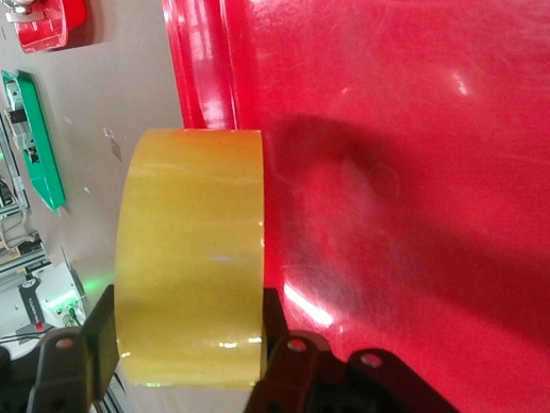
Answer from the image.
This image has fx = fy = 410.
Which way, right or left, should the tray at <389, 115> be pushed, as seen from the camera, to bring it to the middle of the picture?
left

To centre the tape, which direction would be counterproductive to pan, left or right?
right

